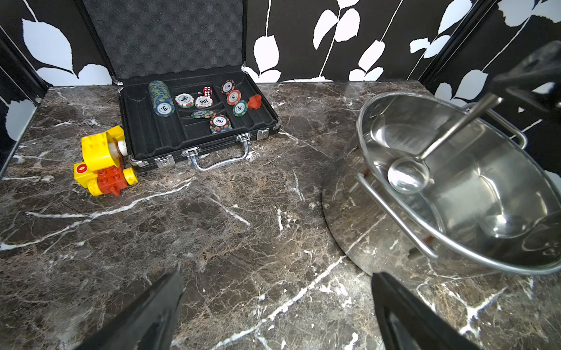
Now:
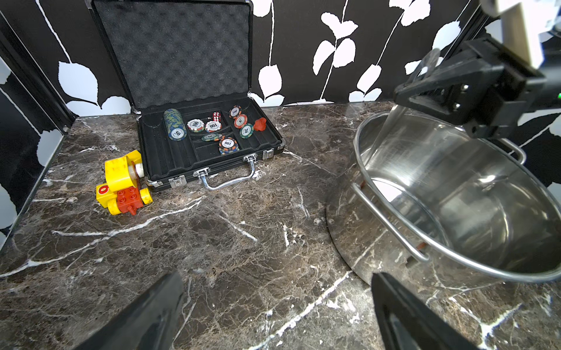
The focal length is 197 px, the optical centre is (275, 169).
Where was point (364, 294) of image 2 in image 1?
[356, 279]
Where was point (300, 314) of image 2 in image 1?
[292, 299]
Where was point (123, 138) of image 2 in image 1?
[103, 112]
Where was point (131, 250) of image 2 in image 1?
[116, 234]
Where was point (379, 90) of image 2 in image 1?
[380, 69]
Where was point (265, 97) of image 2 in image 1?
[260, 72]
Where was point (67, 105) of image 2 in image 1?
[38, 72]
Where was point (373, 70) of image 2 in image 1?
[376, 47]
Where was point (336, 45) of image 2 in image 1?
[339, 16]
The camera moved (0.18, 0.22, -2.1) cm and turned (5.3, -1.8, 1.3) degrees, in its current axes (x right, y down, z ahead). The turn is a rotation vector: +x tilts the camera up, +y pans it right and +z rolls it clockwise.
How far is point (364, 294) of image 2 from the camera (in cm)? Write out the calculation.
Match in image 1: (356, 279)
Lens distortion: small, but non-square pixels can throw off triangulation
Estimated depth ≈ 31.3 cm
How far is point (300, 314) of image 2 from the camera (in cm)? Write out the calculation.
Match in image 1: (292, 299)
Lens distortion: small, but non-square pixels can throw off triangulation
Estimated depth ≈ 28.6 cm
